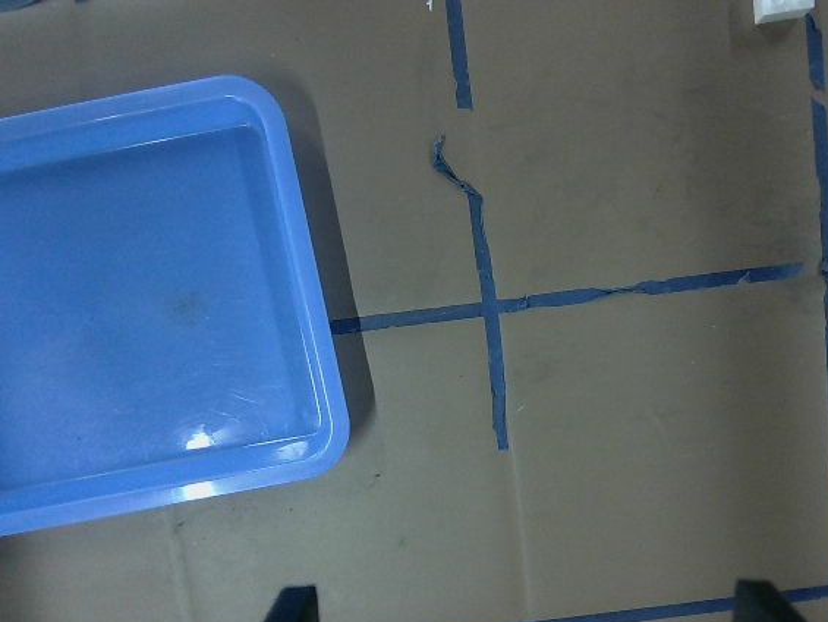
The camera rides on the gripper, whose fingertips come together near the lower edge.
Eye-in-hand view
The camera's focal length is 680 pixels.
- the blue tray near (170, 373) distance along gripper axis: 12.5in.
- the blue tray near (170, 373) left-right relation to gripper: Left.
